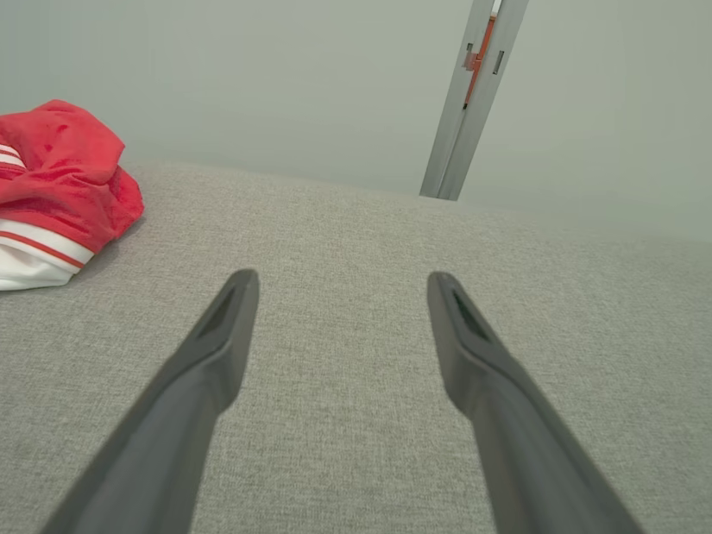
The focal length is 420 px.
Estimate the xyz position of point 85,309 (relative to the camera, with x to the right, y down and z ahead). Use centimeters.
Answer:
(-15.9, 2.5, 23.5)

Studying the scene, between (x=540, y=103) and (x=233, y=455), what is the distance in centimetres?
72.3

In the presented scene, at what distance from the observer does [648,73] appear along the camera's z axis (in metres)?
0.679

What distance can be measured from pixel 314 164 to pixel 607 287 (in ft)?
1.720

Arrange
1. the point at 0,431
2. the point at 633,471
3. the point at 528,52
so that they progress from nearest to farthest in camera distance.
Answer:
the point at 0,431 < the point at 633,471 < the point at 528,52

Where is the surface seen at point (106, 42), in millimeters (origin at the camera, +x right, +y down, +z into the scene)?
(-393, -355, 623)

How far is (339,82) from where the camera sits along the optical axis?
0.673 metres

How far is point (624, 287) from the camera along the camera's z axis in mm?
361

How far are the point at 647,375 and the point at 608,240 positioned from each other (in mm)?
218

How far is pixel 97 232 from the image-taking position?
251 millimetres

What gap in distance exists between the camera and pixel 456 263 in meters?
0.343

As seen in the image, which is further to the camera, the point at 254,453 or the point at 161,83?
the point at 161,83

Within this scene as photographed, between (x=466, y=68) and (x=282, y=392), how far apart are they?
0.628 meters

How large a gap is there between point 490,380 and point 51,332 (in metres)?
0.237

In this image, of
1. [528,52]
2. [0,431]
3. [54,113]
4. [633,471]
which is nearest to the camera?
[0,431]

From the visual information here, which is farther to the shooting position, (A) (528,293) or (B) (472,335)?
(A) (528,293)

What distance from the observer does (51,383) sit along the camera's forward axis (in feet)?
0.638

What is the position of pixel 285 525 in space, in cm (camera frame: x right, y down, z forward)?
(-2.9, 10.6, 16.9)

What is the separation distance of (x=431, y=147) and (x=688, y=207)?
51.5 centimetres

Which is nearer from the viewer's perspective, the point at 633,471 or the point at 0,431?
the point at 0,431

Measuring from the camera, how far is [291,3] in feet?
1.987

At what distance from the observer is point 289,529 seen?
6.65 inches

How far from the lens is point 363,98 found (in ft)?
2.258
